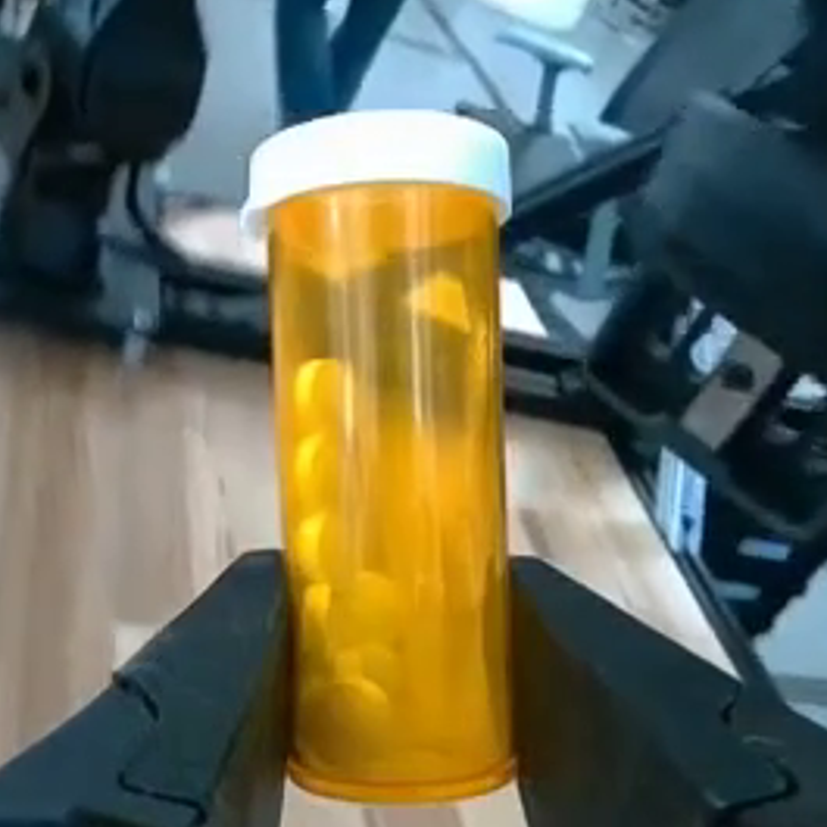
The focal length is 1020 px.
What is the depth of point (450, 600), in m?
0.09
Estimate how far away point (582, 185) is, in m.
0.54
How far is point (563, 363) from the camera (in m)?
0.66
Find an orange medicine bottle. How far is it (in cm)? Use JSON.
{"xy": [391, 488], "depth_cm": 9.5}
